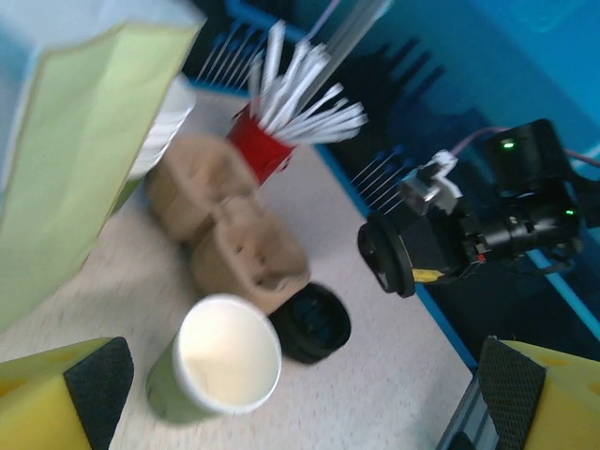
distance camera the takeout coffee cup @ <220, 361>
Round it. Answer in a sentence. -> In this image, the depth of the takeout coffee cup @ <220, 361> is roughly 0.32 m.
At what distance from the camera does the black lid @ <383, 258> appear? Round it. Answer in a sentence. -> The distance from the camera to the black lid @ <383, 258> is 0.32 m.
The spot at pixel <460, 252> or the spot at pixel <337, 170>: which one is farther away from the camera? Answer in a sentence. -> Checking the spot at pixel <460, 252> against the spot at pixel <337, 170>, the farther from the camera turns out to be the spot at pixel <337, 170>.
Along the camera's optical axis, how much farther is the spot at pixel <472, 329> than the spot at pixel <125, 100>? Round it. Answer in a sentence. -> In this image, the spot at pixel <472, 329> is behind the spot at pixel <125, 100> by roughly 0.55 m.
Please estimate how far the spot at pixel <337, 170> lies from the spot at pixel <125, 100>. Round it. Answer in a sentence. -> Going straight from the spot at pixel <337, 170> to the spot at pixel <125, 100> covers 0.70 m.
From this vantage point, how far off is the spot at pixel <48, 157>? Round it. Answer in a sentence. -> Along the camera's viewing axis, the spot at pixel <48, 157> is 0.17 m out.
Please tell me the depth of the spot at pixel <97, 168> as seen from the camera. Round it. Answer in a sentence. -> From the look of it, the spot at pixel <97, 168> is 0.22 m from the camera.
